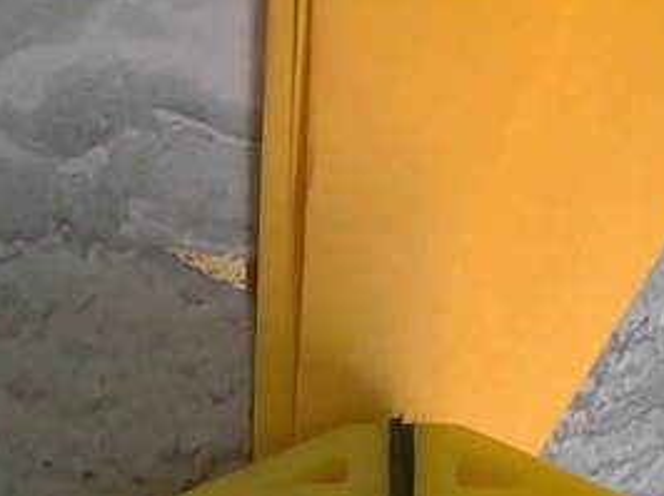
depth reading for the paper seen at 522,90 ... 0.10 m
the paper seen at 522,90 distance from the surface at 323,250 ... 0.03 m
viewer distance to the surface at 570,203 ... 0.11 m
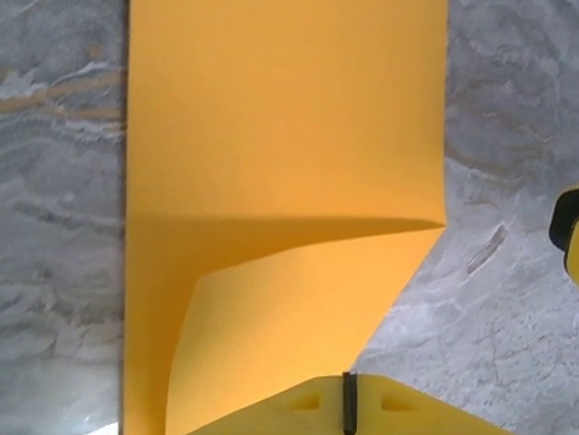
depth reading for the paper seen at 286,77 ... 0.13 m
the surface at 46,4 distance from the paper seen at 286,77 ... 0.05 m
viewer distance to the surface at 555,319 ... 0.21 m
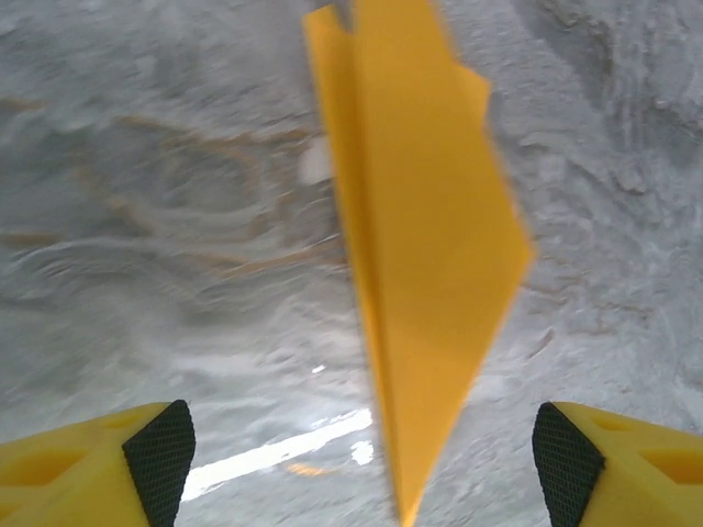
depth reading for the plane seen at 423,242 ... 0.18 m
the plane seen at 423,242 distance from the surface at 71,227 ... 0.12 m
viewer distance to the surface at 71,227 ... 0.12 m
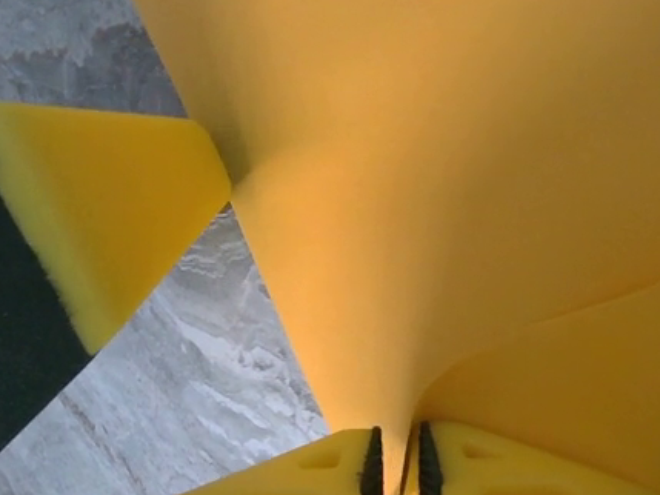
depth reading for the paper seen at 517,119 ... 0.07 m
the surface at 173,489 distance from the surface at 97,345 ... 0.12 m
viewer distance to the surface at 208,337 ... 0.15 m
